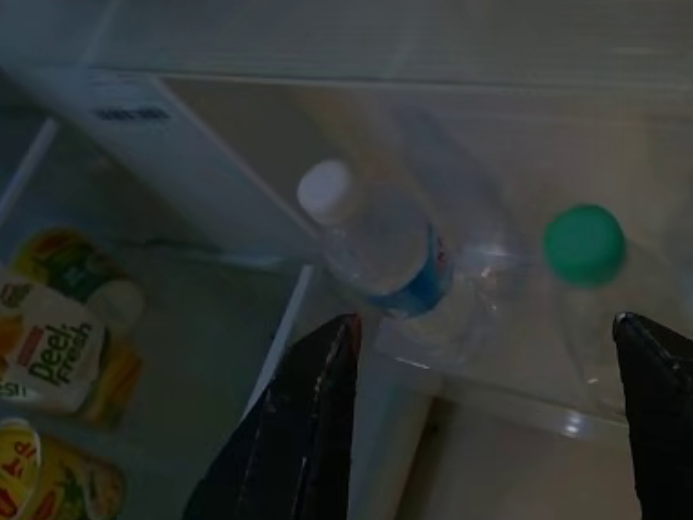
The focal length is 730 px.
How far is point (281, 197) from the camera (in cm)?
47.1
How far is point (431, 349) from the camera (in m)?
0.467
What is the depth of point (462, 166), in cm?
43.5
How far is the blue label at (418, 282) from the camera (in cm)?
41.8
